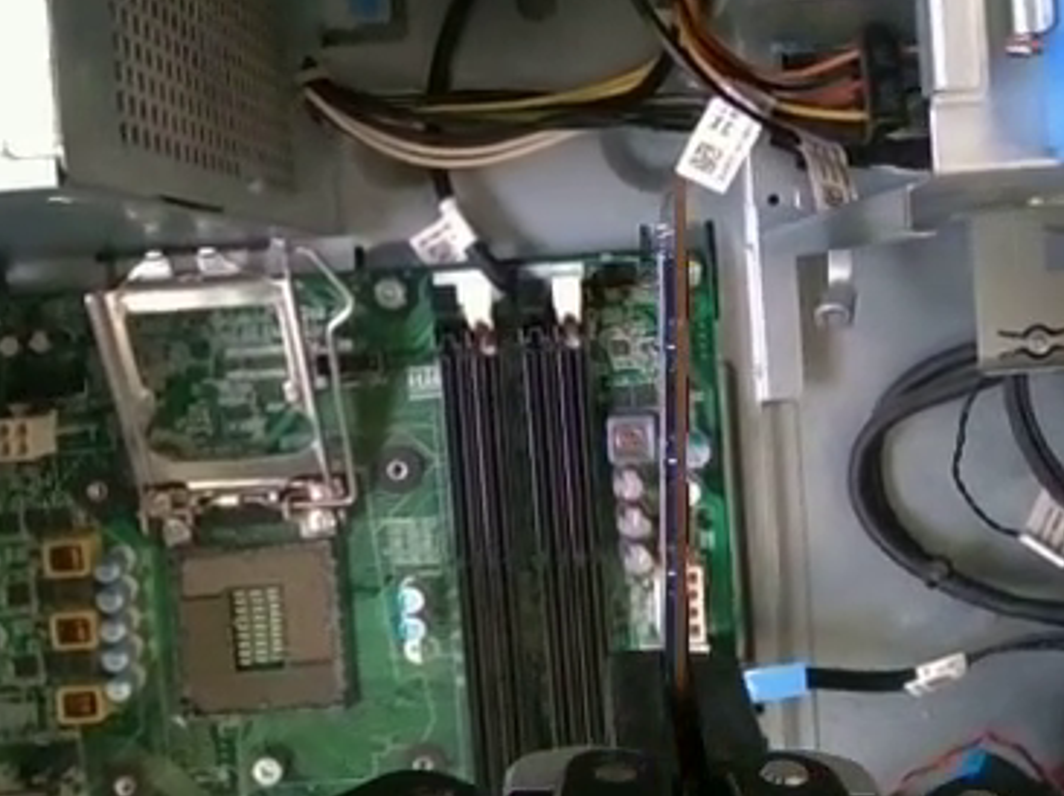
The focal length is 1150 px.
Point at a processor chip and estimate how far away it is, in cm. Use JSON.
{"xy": [263, 626], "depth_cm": 28.5}
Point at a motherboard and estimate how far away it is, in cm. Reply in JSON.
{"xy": [103, 689], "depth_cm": 28.5}
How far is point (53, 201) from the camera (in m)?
0.155
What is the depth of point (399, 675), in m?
0.287
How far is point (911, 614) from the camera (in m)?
0.302
